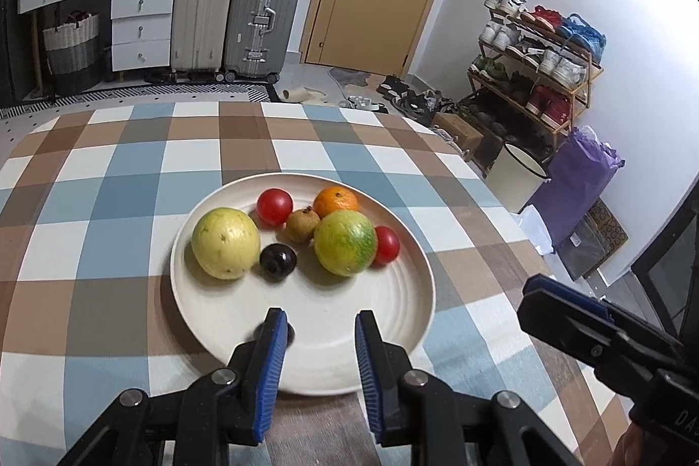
how wide would u say the pale yellow round fruit at (226, 243) is
No need to be exact.
6 cm

Which object has the greater depth, the cream plate or the pale yellow round fruit at (226, 243)?
The cream plate

As seen in the photo, which lies farther from the camera: the dark plum or the orange mandarin?
The orange mandarin

Can you estimate how far the green-orange citrus at (344, 243) is from the orange mandarin at (337, 201)? No need to be exact.
7 cm

How far away does the brown fruit at (302, 224) sit from the point where this was shot? No need to be exact.
29 cm

